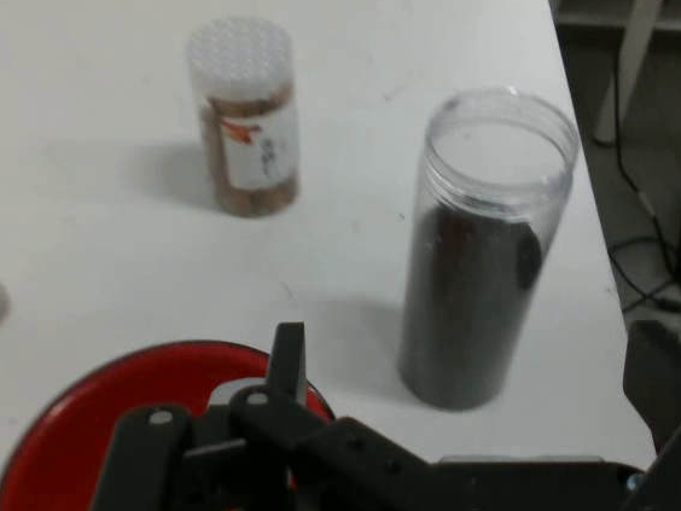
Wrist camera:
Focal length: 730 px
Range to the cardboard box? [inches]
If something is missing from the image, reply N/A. N/A
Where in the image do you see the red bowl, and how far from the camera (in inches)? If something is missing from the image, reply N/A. (70,443), 13.9 in
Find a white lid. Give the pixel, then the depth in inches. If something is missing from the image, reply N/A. (240,54), 16.9 in
